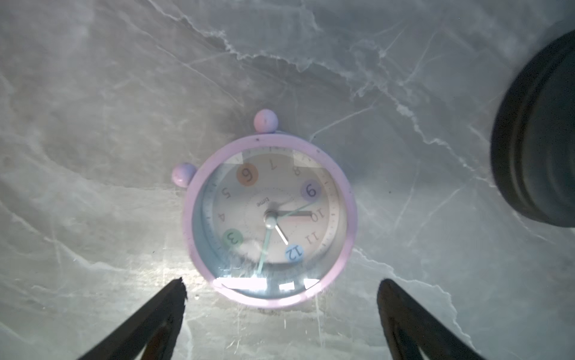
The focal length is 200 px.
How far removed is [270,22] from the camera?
11.0 cm

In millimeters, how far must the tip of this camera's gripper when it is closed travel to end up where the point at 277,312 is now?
65

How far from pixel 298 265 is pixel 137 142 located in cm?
11.4

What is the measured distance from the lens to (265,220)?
107 mm

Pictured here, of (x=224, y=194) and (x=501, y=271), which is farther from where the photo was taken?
(x=501, y=271)

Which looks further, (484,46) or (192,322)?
(192,322)

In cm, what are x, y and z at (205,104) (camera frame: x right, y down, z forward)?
(-4.4, -3.8, 11.6)

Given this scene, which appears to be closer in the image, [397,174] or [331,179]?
[331,179]

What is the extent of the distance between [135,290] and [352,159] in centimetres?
16.7

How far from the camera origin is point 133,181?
12.3 cm

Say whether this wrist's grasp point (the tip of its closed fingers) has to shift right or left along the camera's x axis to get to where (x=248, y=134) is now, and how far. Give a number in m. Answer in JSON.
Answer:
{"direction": "left", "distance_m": 0.021}

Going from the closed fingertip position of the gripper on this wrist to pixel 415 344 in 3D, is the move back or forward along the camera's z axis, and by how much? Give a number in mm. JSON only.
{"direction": "back", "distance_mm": 19}

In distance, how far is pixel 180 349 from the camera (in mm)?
149

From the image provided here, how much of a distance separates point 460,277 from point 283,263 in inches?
5.33

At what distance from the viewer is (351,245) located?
0.322 feet

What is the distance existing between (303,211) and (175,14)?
0.118 m

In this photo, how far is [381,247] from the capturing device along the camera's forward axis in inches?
5.47

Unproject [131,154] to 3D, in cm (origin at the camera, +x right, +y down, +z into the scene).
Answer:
(-9.0, -1.2, 12.0)

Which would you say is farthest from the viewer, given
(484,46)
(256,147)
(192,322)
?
(192,322)

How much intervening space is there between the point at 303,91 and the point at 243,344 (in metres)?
0.171

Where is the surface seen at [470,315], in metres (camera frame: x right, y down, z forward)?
(0.144, 0.099, 0.153)

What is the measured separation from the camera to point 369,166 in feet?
0.417

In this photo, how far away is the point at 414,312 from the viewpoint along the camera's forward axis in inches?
2.84

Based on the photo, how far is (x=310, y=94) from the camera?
0.117m

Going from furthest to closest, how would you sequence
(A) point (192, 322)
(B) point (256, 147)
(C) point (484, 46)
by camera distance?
(A) point (192, 322), (C) point (484, 46), (B) point (256, 147)

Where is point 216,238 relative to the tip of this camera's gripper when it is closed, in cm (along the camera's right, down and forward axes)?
(-3.5, -2.0, 1.0)

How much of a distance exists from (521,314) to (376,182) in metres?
0.158
